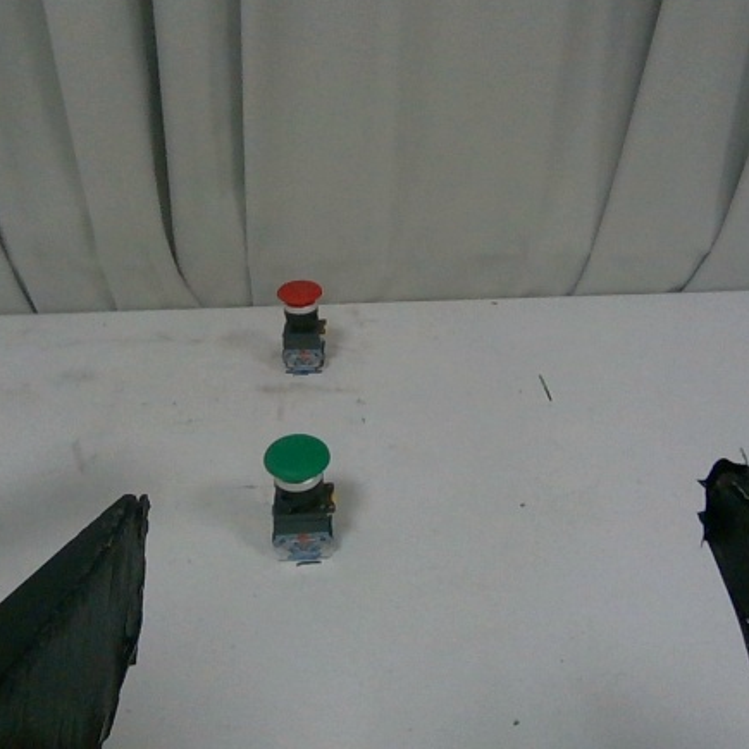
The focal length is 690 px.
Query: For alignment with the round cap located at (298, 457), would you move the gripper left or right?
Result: Horizontally, the round cap located at (298, 457) is offset from the gripper to the left.
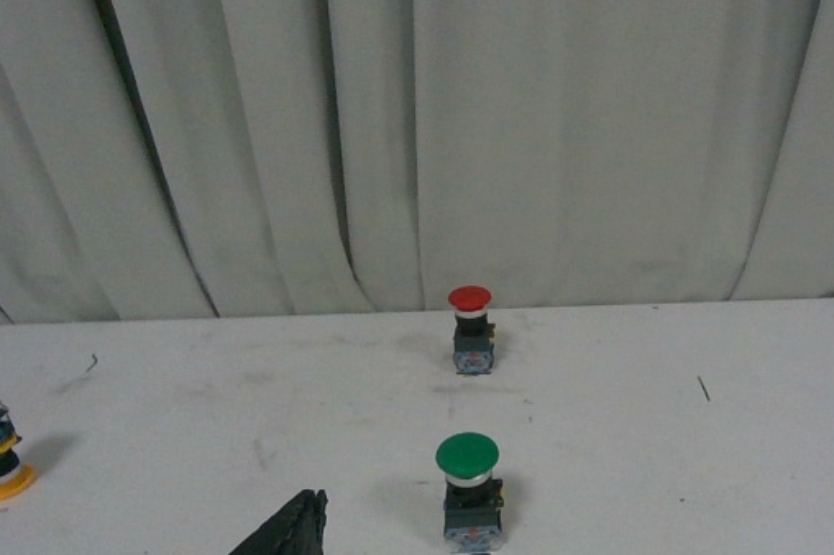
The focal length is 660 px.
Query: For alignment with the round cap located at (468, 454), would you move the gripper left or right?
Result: Horizontally, the round cap located at (468, 454) is offset from the gripper to the left.
